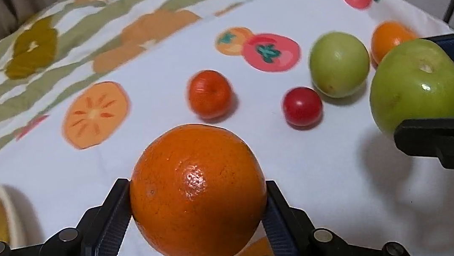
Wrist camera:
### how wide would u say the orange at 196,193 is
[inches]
2.1 inches.

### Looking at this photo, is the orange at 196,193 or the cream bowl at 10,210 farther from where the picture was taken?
The cream bowl.

